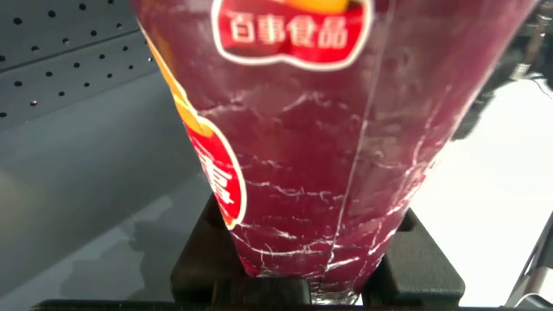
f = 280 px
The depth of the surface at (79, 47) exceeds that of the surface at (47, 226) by five centimetres.
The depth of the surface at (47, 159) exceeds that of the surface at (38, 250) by five centimetres.
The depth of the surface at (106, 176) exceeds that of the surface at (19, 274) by six centimetres.
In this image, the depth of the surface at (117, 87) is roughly thirty-three centimetres.
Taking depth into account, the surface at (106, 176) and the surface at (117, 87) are twelve centimetres apart.
